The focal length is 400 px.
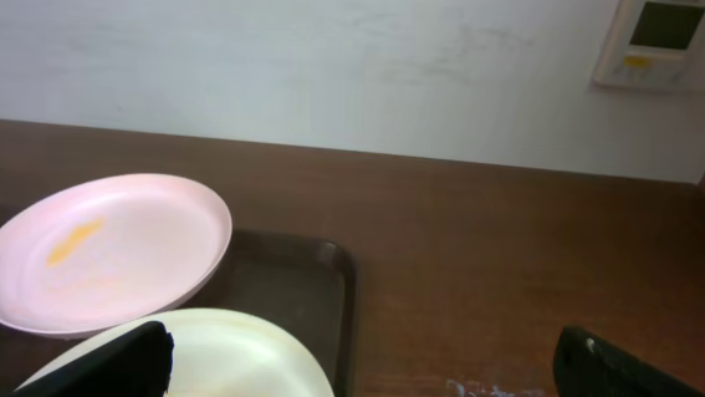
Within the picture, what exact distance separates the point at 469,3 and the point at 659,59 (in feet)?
0.937

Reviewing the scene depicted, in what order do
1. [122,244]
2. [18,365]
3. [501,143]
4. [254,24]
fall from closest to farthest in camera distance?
[18,365], [122,244], [254,24], [501,143]

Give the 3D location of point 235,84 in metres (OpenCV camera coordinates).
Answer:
(-0.168, -0.165, 0.582)

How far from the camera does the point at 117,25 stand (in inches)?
21.47

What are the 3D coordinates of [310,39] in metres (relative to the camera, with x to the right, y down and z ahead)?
(-0.057, -0.217, 0.550)

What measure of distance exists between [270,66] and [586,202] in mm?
480

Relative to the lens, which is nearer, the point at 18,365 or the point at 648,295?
the point at 18,365

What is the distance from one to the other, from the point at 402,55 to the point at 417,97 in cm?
6.4

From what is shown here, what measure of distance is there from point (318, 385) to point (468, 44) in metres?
0.479

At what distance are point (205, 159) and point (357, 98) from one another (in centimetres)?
23.0

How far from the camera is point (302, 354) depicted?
26.6 cm

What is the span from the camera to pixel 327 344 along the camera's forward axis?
0.304 metres

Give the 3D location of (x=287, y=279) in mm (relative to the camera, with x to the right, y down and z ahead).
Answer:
(-57, 72, 360)

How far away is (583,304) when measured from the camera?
1.207 feet

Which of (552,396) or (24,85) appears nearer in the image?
(552,396)

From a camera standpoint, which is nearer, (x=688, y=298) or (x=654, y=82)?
(x=688, y=298)

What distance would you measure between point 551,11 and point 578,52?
2.85 inches

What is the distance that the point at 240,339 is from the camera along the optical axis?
27.8cm

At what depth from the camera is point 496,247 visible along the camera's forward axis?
1.431ft

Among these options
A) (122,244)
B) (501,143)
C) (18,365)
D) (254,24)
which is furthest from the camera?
(501,143)

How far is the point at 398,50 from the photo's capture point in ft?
1.820

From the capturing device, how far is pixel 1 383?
0.840 ft

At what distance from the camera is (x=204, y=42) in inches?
21.84
